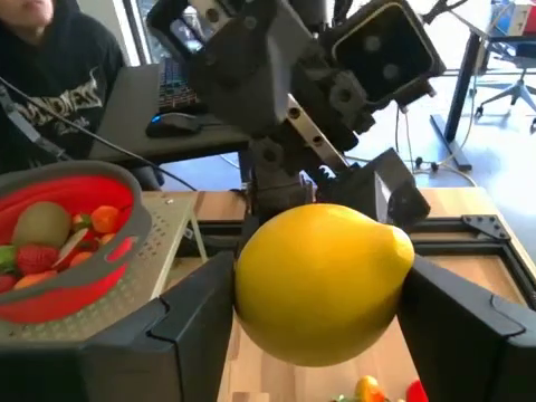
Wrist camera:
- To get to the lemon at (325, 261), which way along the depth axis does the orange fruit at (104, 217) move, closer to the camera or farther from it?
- closer
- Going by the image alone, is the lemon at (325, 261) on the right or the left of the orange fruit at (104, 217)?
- right
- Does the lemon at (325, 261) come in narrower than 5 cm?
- yes
